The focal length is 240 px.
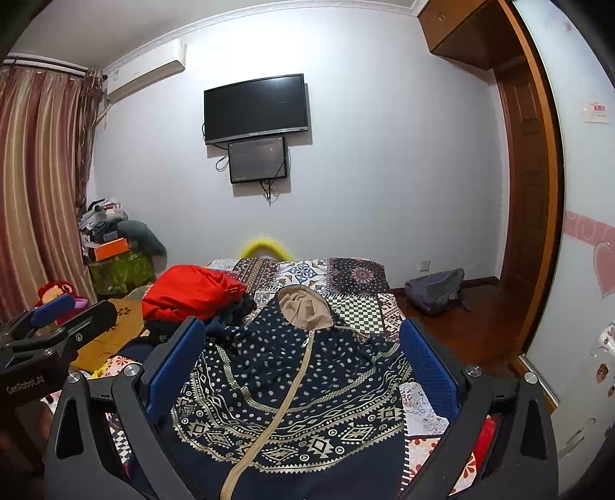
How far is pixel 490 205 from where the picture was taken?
1514mm

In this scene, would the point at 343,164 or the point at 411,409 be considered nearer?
the point at 411,409

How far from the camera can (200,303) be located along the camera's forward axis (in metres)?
0.51

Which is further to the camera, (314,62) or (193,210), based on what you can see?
(193,210)

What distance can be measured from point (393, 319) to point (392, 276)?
1147mm

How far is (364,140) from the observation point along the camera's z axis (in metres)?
1.46

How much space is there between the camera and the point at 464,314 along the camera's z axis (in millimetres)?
1390

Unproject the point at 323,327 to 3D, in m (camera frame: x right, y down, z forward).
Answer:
(0.062, 0.196, 0.611)

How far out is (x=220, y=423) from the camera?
1.006 ft

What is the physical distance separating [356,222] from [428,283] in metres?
0.67

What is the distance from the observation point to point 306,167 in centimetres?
154.3

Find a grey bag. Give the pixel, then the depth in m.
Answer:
(434, 290), 1.433 m

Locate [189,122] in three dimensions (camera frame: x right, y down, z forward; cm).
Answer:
(-83.7, -98.9, 145.8)

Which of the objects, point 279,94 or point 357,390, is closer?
point 357,390

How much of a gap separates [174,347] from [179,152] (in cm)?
188.2

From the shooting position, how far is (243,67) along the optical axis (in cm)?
130.9

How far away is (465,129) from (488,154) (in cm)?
30.8

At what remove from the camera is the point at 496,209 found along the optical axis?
4.979ft
